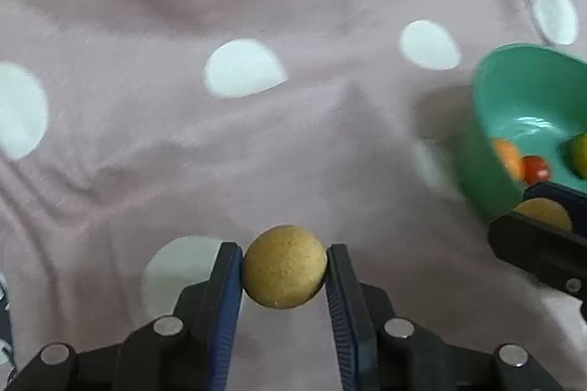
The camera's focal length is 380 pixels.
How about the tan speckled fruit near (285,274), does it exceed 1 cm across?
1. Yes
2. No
1. Yes

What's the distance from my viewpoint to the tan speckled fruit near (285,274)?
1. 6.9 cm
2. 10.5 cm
2. 10.5 cm

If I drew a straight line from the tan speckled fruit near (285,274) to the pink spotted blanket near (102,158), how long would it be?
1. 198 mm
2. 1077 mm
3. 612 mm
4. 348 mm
1. 198 mm

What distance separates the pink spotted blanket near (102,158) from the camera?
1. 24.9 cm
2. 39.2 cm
1. 24.9 cm

